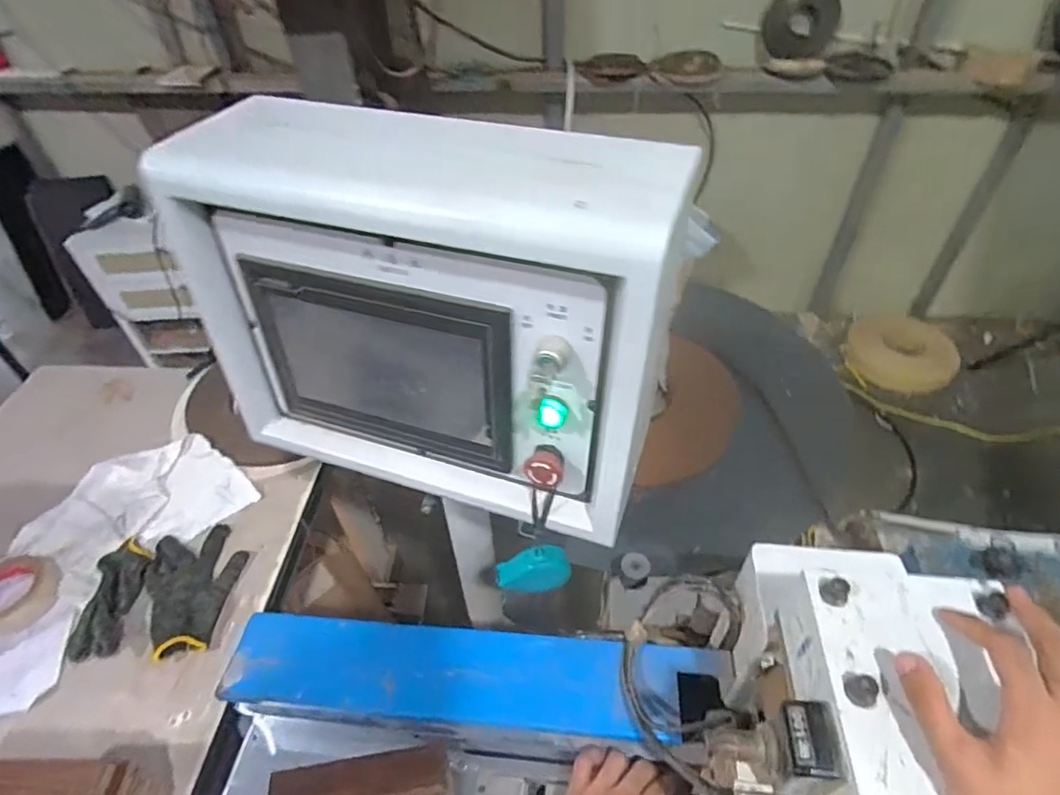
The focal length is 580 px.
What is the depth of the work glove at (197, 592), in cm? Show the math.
Opposite edges: (223, 524), (158, 660)
True size ≈ 22.2 cm
Size in the image = sqrt((223 - 158)^2 + (660 - 524)^2) = 151 px
Depth = focal length * true size / size in the image = 580 * 22.2 / 151 = 85.3 cm
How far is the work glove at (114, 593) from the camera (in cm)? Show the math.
Opposite edges: (131, 539), (83, 661)
True size ≈ 19.1 cm
Size in the image = sqrt((131 - 83)^2 + (661 - 539)^2) = 131 px
Depth = focal length * true size / size in the image = 580 * 19.1 / 131 = 84.6 cm
